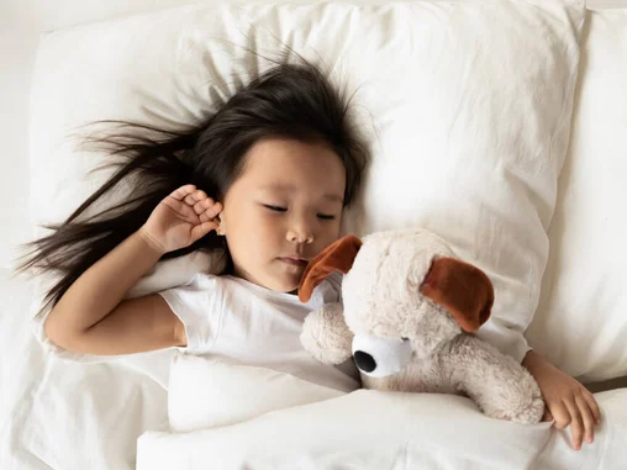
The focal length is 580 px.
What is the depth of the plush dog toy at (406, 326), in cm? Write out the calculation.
Edge pixels: (299, 338), (542, 395)
Physical span ≈ 29.5 cm
Apparent span = √((542 − 299)² + (395 − 338)²) = 250 px
Distance from the camera = focal length × physical span ÷ apparent span = 580 × 29.5 ÷ 250 = 68.4 cm
